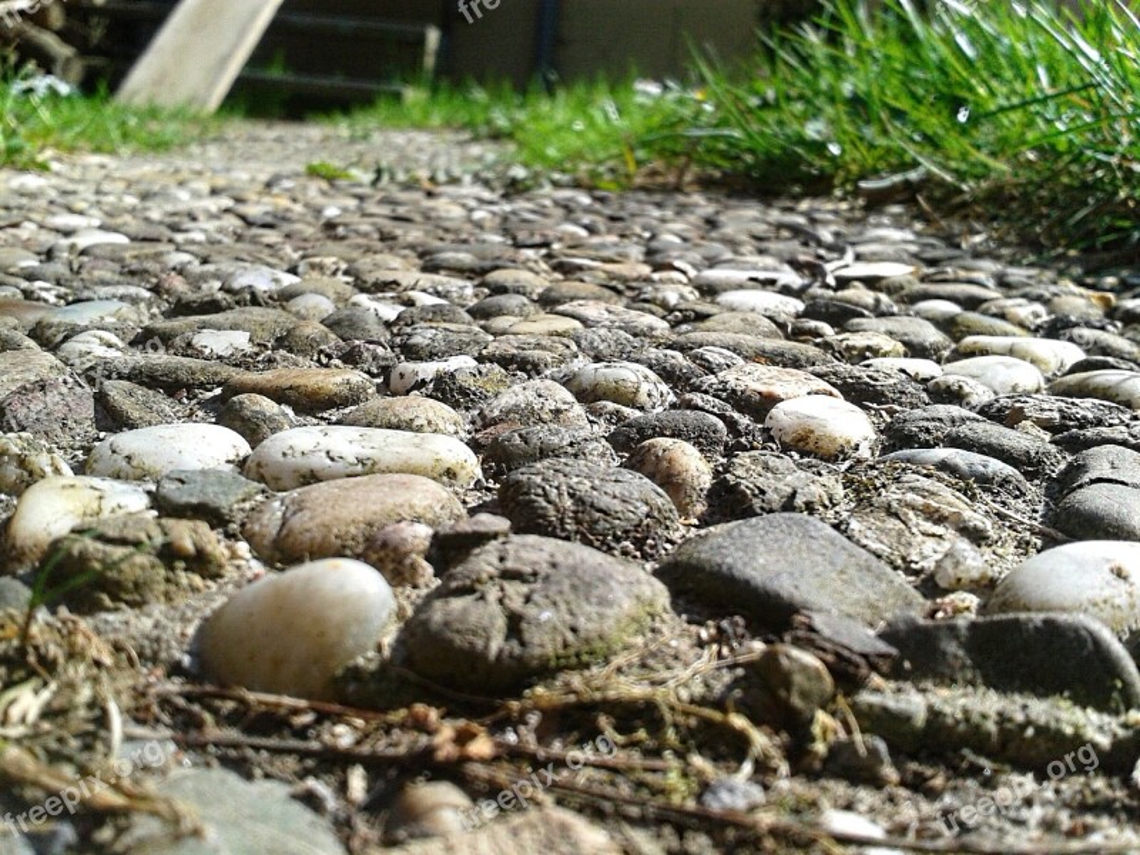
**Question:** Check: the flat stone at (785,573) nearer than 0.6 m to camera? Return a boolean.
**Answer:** true

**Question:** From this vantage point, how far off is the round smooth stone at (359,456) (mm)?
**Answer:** ~515 mm

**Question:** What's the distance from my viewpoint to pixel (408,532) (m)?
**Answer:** ~0.469 m

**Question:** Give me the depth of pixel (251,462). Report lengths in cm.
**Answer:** ~51.5 cm

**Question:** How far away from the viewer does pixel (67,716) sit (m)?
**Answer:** ~0.400 m

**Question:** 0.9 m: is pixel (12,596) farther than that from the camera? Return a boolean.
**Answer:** false

